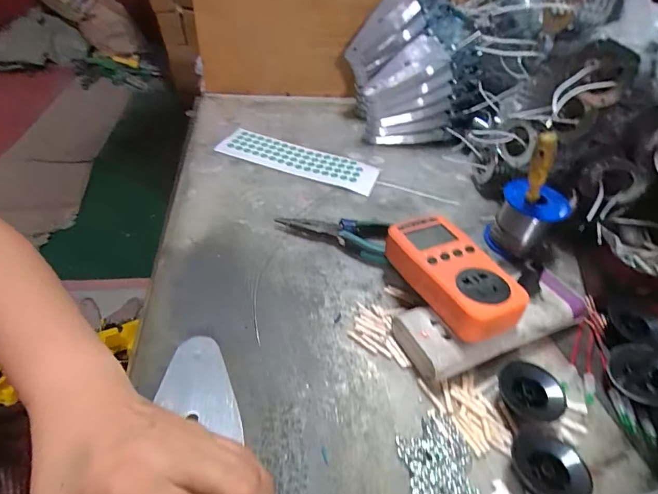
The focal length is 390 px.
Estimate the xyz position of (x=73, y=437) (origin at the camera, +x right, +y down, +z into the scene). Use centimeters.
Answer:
(-13.6, 10.1, 20.7)

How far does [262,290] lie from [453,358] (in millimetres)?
180

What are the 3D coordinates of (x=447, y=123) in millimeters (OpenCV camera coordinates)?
(179, -186, 590)

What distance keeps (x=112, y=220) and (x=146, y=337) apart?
1411 millimetres

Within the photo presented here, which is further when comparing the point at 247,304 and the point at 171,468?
the point at 247,304

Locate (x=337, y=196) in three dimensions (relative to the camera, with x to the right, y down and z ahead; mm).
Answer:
(10, -64, 489)

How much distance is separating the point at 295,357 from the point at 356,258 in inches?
5.10

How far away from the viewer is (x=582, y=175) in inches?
16.44

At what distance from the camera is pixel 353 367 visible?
12.69 inches

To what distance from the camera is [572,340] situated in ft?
1.152

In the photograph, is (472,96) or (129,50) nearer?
(472,96)

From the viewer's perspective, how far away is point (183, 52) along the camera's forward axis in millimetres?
1969

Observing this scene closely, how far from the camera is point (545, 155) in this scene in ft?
1.149

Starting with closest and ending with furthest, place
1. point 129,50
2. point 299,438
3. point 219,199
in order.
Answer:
point 299,438 → point 219,199 → point 129,50

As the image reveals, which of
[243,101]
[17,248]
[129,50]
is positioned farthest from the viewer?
[129,50]

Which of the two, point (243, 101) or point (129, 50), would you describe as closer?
point (243, 101)

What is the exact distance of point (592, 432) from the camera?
299 millimetres

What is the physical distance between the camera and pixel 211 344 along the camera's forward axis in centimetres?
31.1

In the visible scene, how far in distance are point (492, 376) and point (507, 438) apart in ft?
0.163

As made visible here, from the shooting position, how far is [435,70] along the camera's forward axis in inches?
20.14

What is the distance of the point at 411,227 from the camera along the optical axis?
0.374m

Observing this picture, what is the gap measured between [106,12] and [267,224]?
2.544m

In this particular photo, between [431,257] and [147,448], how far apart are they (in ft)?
0.804
